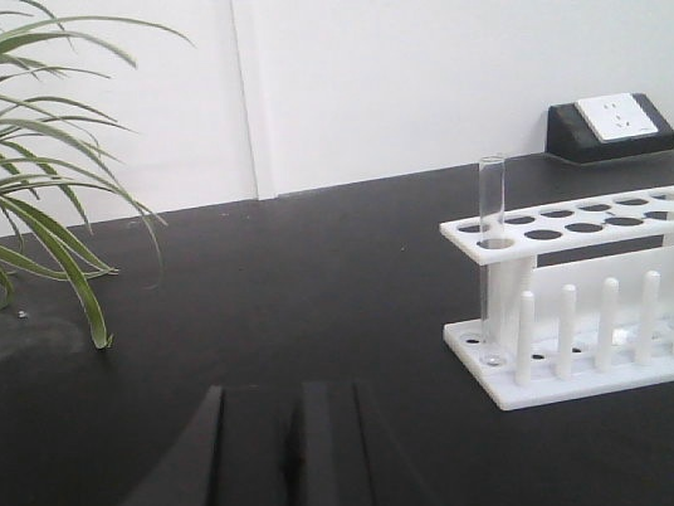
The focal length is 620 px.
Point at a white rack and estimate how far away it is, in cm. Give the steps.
Pixel: (605, 324)
Edges: (560, 203), (592, 394)
Size in the image = sqrt((592 - 560)^2 + (394 - 203)^2) = 194 px
Physical size ≈ 14.0 cm
Depth = focal length * physical size / size in the image = 620 * 14.0 / 194 = 44.7 cm
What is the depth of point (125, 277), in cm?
67.7
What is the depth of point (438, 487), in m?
0.340
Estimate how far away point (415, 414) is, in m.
0.400
